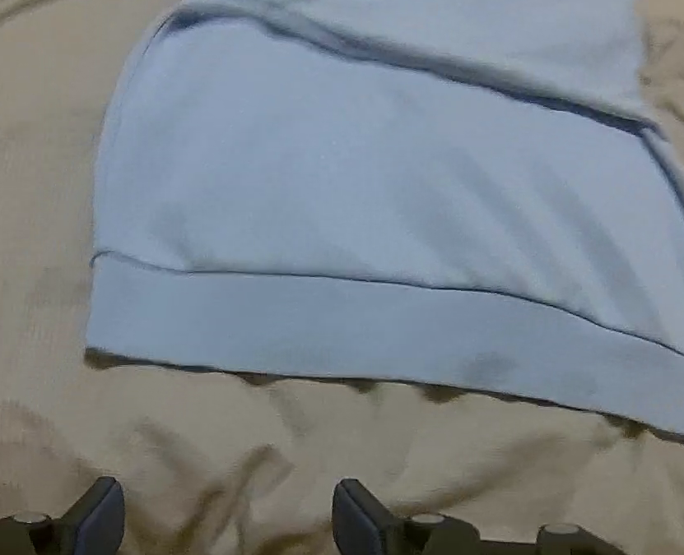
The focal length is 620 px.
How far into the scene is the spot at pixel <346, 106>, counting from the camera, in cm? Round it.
approximately 38 centimeters
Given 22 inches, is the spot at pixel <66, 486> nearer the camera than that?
yes
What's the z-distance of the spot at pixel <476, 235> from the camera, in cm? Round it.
approximately 34 centimeters
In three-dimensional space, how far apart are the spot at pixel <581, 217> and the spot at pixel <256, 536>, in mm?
approximately 280 millimeters
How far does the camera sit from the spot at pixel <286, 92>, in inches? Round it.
approximately 15 inches
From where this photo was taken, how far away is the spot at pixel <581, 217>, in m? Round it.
approximately 0.39 meters
